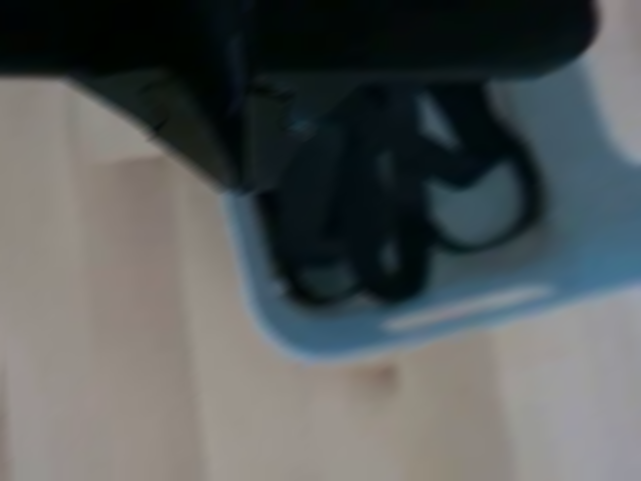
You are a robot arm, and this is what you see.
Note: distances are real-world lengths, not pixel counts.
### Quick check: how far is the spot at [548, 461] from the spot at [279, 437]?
12.4 cm

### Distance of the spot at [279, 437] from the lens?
20.0 cm

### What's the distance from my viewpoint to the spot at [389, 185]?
18.9 cm

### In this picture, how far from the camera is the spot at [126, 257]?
20.3 cm

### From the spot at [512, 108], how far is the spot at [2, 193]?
24.9 cm

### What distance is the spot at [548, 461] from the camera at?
20.7 cm

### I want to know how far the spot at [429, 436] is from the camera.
20.5 cm

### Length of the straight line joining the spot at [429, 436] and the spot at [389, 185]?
11.8 cm

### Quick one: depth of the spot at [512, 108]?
20.8 cm

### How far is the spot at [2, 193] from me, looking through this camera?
20.2 cm

